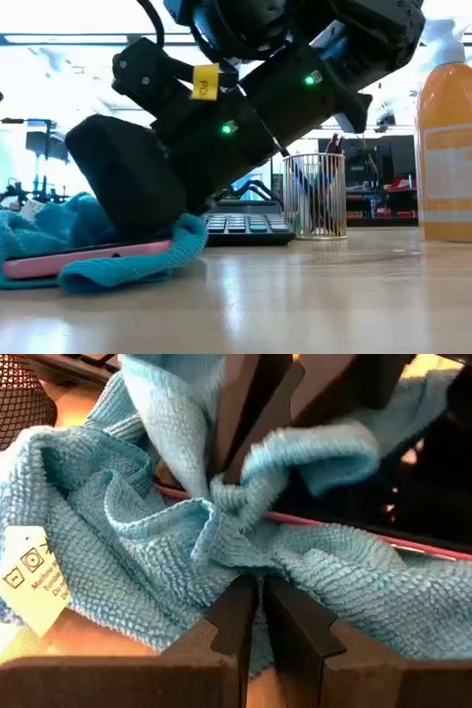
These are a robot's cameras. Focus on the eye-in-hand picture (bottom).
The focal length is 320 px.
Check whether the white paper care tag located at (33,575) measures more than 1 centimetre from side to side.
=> Yep.
